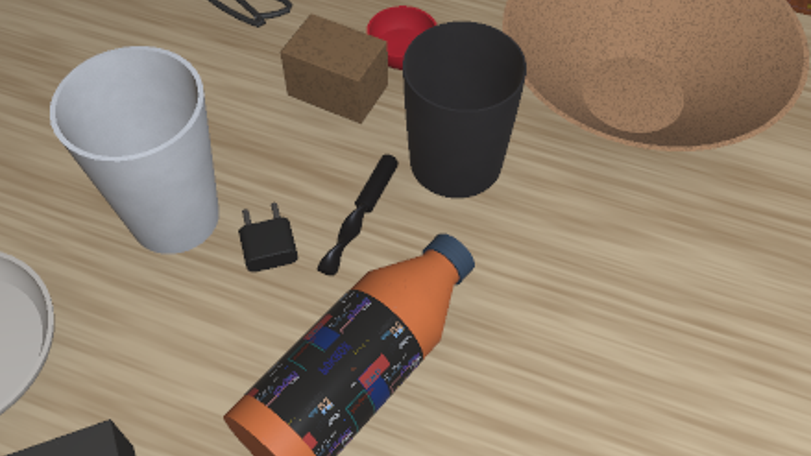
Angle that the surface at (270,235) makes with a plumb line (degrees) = 90
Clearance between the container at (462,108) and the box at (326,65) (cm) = 4
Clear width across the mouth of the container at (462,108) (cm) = 7
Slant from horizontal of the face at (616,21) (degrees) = 43
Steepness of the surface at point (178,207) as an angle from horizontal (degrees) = 84
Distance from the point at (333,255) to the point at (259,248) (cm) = 5
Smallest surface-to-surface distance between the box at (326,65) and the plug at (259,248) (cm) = 9
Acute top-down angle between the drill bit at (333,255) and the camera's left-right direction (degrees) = 66
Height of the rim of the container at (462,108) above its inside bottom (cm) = 9
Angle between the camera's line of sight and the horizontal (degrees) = 57
